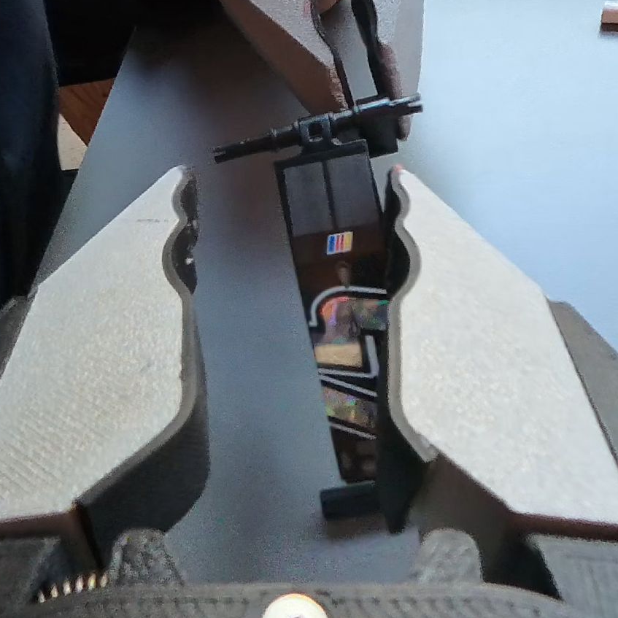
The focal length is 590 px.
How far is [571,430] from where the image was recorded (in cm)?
7.6

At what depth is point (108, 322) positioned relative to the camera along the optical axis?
8.8 cm

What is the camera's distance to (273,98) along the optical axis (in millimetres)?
246

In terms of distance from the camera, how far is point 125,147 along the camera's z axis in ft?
0.836

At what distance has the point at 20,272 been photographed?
0.801ft

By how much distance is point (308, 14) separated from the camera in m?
0.154

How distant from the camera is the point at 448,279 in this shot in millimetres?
98

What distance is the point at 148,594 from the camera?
2.20 inches

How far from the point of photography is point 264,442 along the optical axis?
7.07 inches
